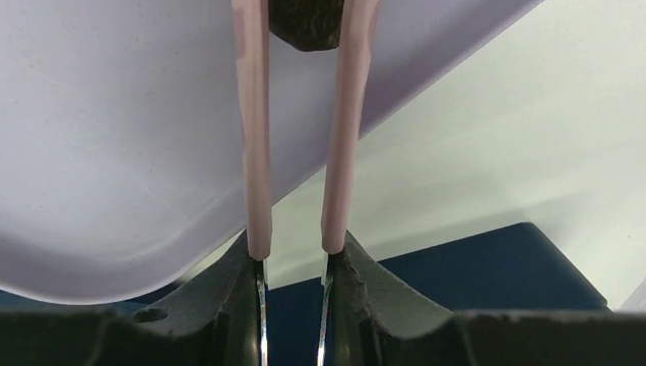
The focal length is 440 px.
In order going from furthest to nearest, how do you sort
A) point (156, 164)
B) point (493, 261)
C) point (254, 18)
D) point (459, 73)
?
point (493, 261)
point (459, 73)
point (156, 164)
point (254, 18)

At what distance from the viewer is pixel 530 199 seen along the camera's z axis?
234 mm

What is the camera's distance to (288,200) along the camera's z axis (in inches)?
6.50

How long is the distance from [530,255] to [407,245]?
6.7cm

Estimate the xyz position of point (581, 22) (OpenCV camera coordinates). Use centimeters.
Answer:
(9.1, -5.7, 15.9)

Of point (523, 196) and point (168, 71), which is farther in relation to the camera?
point (523, 196)

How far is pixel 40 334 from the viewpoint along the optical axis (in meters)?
0.032

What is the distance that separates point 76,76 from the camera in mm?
104

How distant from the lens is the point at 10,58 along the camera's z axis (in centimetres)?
9.6

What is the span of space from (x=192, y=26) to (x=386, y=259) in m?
0.151

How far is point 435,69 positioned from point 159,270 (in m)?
0.114

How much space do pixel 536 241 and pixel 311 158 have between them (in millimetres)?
157

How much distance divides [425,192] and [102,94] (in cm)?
13.5

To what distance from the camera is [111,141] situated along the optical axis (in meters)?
0.119

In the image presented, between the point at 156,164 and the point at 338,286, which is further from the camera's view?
the point at 156,164

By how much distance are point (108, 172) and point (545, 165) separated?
19.3cm

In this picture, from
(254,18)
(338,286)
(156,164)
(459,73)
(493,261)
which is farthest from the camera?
(493,261)

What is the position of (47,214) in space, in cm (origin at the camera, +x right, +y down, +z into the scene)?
(-8.3, 0.9, 12.7)

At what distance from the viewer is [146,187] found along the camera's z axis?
134mm

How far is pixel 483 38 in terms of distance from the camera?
0.132m

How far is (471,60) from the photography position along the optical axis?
0.151 meters

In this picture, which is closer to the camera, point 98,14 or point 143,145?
point 98,14

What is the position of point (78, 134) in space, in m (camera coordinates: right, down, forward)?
(-0.066, -0.013, 0.114)
